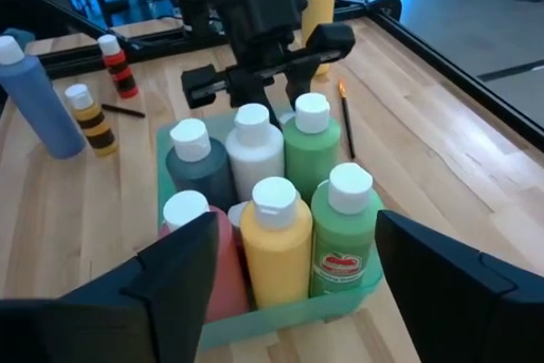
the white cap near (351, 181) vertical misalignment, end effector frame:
down by 2.7 cm
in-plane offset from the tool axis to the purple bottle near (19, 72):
left by 30.2 cm; up by 2.3 cm
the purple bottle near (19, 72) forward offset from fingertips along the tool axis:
30.9 cm
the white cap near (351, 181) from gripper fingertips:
11.5 cm
